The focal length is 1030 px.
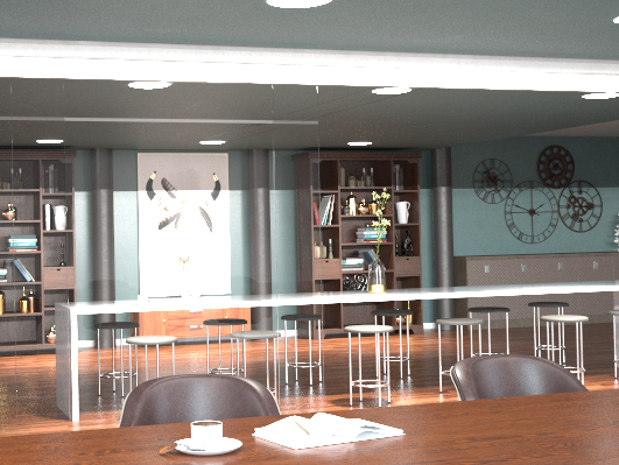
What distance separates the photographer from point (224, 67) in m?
4.94

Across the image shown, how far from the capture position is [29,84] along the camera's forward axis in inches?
181

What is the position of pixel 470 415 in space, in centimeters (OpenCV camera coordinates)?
(38, 44, 254)

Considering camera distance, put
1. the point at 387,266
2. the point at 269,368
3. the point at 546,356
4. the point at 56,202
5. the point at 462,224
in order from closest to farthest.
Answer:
the point at 56,202 < the point at 269,368 < the point at 546,356 < the point at 387,266 < the point at 462,224

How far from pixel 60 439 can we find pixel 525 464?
98 cm

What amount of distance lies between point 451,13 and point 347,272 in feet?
22.8

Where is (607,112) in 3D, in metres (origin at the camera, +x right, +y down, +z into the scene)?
(2.33, -0.95, 8.39)

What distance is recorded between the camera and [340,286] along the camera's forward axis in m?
11.1

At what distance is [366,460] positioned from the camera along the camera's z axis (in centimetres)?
205

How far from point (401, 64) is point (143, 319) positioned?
5.93 ft

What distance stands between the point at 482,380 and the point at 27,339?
227 centimetres

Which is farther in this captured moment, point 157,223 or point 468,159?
point 468,159

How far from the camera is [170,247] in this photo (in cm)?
485

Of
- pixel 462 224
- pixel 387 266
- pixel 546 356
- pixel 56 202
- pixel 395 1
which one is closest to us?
pixel 395 1

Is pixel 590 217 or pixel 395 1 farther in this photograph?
pixel 590 217

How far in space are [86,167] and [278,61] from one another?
1.06 metres

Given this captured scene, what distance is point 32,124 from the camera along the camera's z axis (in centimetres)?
459

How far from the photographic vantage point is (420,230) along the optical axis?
11.5 m

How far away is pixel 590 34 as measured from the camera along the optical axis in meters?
4.90

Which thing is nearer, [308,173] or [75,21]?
[75,21]

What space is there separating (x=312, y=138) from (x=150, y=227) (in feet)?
3.10

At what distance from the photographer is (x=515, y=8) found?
425 centimetres

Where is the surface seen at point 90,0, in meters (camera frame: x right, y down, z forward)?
(-0.81, -0.87, 3.78)
